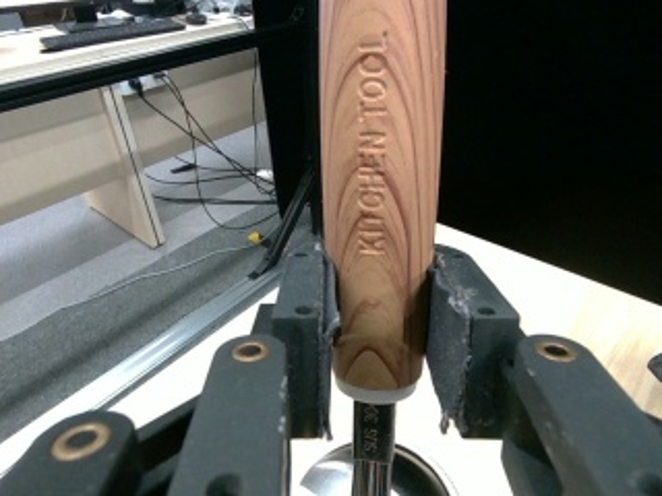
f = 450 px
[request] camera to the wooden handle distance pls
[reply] It's roughly 0.09 m from the lens.
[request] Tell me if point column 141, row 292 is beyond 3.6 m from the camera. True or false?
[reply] False
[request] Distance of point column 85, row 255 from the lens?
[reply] 1.83 m, roughly.
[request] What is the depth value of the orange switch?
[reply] I'd need a view that shows the orange switch, and this one doesn't.
